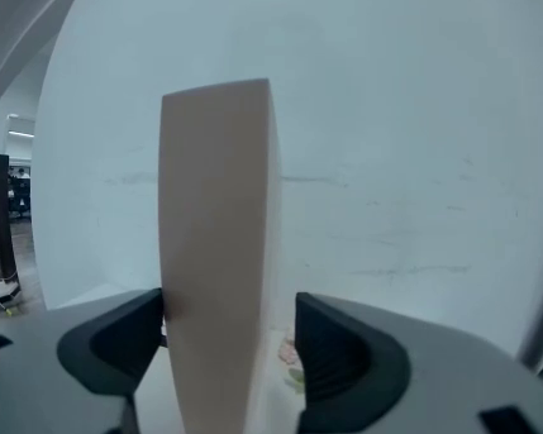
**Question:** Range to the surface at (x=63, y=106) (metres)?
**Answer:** 0.332 metres

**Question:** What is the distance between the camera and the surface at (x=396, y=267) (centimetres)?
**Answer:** 33.8 centimetres

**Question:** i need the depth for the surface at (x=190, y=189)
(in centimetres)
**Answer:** 7.8 centimetres

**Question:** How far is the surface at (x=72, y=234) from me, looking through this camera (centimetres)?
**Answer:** 39.5 centimetres

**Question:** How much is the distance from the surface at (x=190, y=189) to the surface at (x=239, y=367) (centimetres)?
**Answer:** 10.1 centimetres

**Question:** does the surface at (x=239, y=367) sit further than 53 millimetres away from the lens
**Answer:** yes

